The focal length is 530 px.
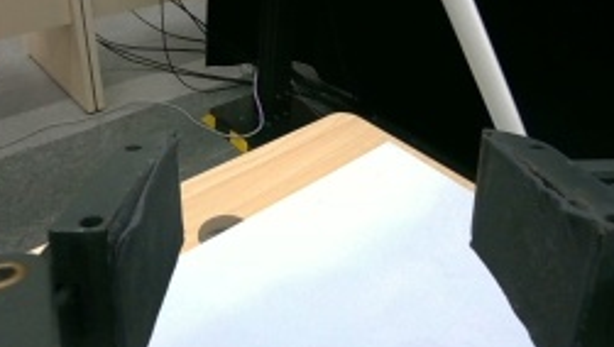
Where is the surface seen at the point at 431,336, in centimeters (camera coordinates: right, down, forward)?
(9.0, 11.7, 39.7)

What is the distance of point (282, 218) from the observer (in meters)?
0.476

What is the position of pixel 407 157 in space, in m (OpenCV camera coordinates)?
(0.105, -0.018, 0.566)

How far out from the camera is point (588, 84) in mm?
1086

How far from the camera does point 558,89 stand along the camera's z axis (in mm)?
1133

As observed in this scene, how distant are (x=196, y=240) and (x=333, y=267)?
12.6cm

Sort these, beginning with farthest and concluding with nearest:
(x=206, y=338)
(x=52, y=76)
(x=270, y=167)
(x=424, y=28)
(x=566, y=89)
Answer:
(x=52, y=76) → (x=424, y=28) → (x=566, y=89) → (x=270, y=167) → (x=206, y=338)

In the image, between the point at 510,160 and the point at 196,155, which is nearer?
the point at 510,160

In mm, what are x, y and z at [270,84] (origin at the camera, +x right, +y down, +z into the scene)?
(-119, -288, 1690)

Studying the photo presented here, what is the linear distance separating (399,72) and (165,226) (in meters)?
1.377

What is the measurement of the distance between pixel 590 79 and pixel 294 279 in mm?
918

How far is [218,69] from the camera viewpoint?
2.072m

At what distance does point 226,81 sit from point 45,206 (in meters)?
0.854

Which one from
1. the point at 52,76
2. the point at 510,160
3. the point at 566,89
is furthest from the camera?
the point at 52,76

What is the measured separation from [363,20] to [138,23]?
131.9cm

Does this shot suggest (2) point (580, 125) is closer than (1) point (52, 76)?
Yes

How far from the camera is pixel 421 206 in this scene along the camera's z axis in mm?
509

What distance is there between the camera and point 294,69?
1781mm

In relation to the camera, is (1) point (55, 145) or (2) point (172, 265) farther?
(1) point (55, 145)

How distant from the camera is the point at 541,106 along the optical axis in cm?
117.4

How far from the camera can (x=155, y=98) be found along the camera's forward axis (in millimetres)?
1868

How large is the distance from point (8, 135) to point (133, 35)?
794 millimetres

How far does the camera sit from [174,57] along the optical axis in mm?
2124
